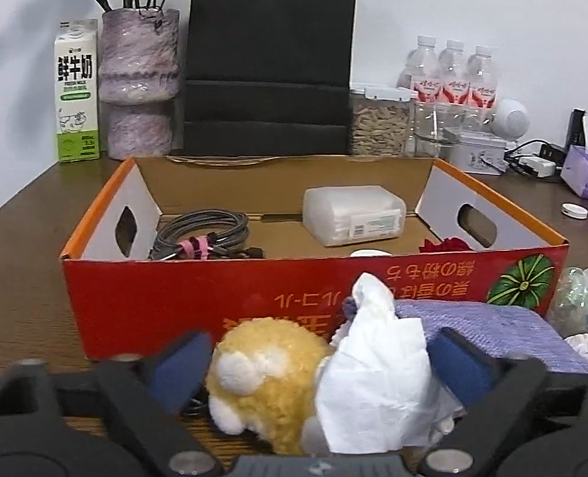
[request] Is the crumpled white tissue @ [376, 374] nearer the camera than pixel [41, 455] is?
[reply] no
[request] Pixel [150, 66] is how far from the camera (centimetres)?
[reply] Pixel [150, 66] sits about 60.4 centimetres away.
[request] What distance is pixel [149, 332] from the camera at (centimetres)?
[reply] Somewhere near 24.0 centimetres.
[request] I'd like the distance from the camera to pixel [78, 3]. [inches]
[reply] Somewhere near 25.3 inches.
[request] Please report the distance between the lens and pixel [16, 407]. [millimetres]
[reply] 80 millimetres.
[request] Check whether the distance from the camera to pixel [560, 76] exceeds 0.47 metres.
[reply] yes
